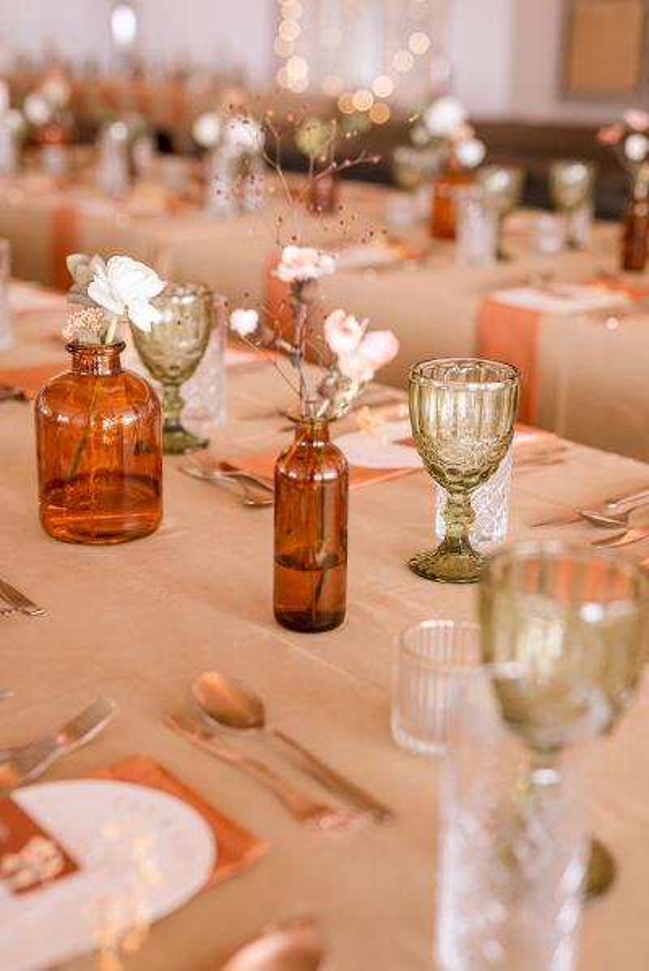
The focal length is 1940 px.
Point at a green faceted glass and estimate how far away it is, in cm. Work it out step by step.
Position in the image: (461, 448)
Endpoints: (448, 582), (468, 359)
Size in pixels = sqrt((468 - 448)^2 + (582 - 359)^2) = 224 px
Real size ≈ 16.5 cm
Depth = focal length * real size / size in pixels = 1940 * 16.5 / 224 = 142.9 cm
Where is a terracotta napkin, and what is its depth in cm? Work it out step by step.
Position in the image: (218, 821)
Endpoints: (122, 759), (253, 861)
Size in pixels = sqrt((253 - 122)^2 + (861 - 759)^2) = 166 px
Real size ≈ 9.4 cm
Depth = focal length * real size / size in pixels = 1940 * 9.4 / 166 = 109.9 cm
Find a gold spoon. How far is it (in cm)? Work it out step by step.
Position in the image: (253, 718)
Endpoints: (197, 680), (391, 817)
Size in pixels = sqrt((391 - 197)^2 + (817 - 680)^2) = 237 px
Real size ≈ 14.9 cm
Depth = focal length * real size / size in pixels = 1940 * 14.9 / 237 = 122.0 cm
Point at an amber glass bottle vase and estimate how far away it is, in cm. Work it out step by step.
Position in the image: (310, 530)
Endpoints: (310, 633), (312, 420)
Size in pixels = sqrt((312 - 310)^2 + (633 - 420)^2) = 213 px
Real size ≈ 14.6 cm
Depth = focal length * real size / size in pixels = 1940 * 14.6 / 213 = 133.0 cm
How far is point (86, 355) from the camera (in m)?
1.487
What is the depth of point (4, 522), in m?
1.552
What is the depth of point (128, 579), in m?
1.428
